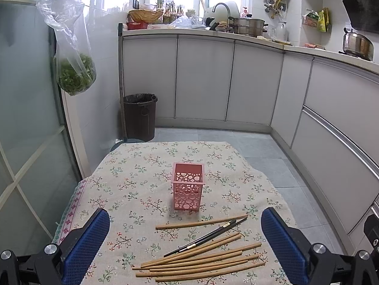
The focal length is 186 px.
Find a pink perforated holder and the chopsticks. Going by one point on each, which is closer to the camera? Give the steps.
Pink perforated holder: at (188, 187), depth ≈ 43.1 cm
Chopsticks: at (201, 259), depth ≈ 35.3 cm
Depths: 35.3 < 43.1
Answer: chopsticks
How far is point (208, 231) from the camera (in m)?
0.421
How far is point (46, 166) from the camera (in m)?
0.389
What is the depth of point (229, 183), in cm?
57.1
